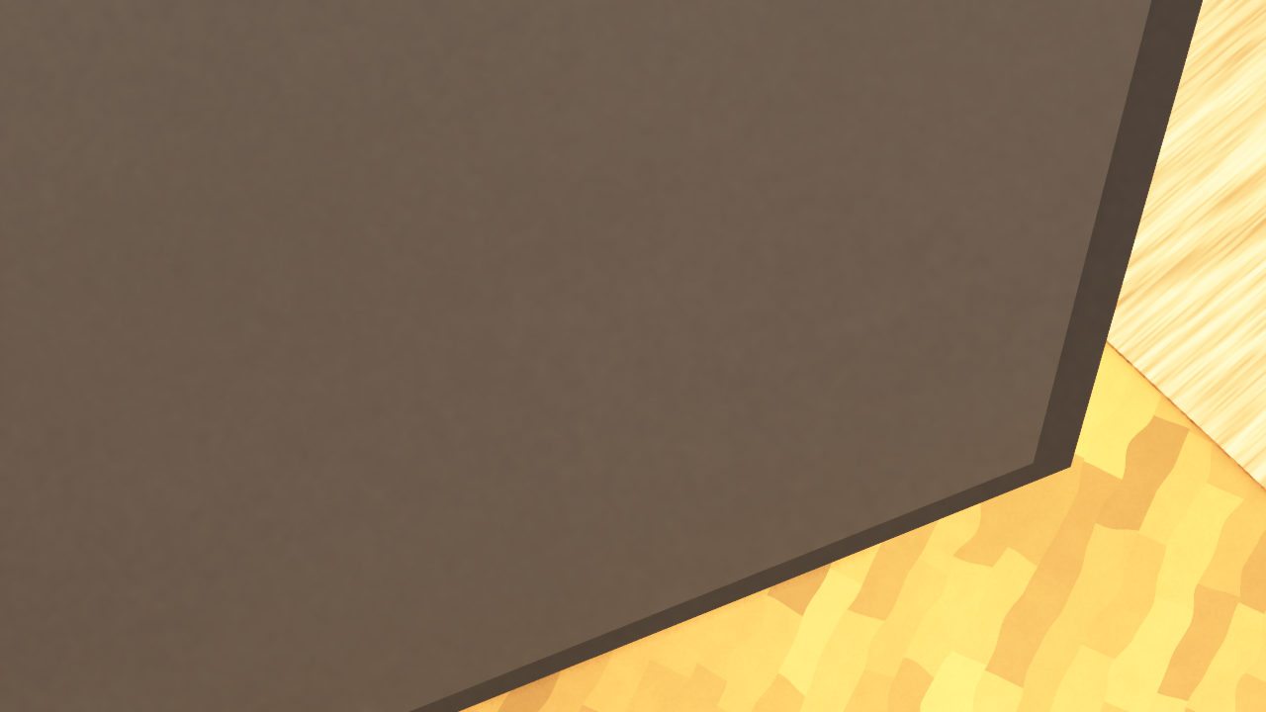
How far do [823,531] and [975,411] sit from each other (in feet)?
0.12

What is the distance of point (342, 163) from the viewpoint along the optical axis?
376 mm

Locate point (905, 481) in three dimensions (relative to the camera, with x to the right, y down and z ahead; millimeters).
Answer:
(47, 21, 546)

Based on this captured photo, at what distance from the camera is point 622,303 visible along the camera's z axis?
1.442 ft

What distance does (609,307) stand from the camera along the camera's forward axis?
43.9 centimetres

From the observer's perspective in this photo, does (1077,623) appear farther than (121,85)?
Yes

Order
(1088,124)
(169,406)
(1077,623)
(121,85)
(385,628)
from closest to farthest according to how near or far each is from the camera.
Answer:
(121,85) → (169,406) → (1088,124) → (385,628) → (1077,623)

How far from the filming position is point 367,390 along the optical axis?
43.1 centimetres

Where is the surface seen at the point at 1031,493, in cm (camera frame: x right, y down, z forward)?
(8.6, 3.0, 68.8)

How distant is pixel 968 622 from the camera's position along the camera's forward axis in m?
0.68

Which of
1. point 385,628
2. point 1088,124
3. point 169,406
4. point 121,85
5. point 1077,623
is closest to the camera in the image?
point 121,85

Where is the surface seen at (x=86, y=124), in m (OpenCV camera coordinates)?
(-0.059, -0.025, 0.346)

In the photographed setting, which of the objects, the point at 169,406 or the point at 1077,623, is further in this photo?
the point at 1077,623

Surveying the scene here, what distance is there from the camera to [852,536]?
561mm

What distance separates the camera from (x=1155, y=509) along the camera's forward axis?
2.251 ft

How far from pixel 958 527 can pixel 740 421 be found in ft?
0.66

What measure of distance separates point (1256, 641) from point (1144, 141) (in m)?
0.23

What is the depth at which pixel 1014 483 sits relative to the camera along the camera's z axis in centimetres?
57.1

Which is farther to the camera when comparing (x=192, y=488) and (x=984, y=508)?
(x=984, y=508)

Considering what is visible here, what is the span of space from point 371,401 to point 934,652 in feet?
0.87

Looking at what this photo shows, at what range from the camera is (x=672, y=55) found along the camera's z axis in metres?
0.39

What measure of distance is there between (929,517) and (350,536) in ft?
0.45

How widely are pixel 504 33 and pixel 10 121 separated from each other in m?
0.06
